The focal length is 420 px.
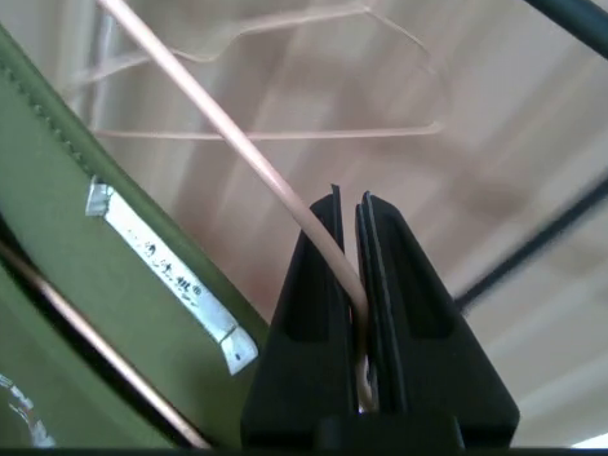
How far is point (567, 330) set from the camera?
806 mm

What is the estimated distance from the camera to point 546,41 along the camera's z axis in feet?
1.716

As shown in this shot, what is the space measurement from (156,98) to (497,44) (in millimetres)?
566

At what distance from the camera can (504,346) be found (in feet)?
2.899

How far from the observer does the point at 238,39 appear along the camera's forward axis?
25.51 inches

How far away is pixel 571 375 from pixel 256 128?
84.4 centimetres

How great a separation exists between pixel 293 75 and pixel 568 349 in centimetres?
77.1

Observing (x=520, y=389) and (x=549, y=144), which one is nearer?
(x=549, y=144)

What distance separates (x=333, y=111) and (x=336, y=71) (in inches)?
2.52

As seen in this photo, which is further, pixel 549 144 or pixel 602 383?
pixel 602 383

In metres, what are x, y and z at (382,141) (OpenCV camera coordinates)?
(0.131, -0.142, 0.677)

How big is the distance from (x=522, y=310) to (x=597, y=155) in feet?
1.149

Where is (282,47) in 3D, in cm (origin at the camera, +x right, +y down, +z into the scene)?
(-3.2, -27.5, 63.3)

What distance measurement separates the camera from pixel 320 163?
0.733m

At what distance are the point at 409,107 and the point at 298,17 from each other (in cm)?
21.0

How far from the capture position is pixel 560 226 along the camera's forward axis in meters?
0.336

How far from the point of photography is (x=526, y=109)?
580 millimetres

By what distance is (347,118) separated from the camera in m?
0.669

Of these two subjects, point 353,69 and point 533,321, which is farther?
point 533,321

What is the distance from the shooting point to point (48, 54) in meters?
0.742

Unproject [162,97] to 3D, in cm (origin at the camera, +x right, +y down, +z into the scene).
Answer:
(-25.3, -23.5, 75.7)
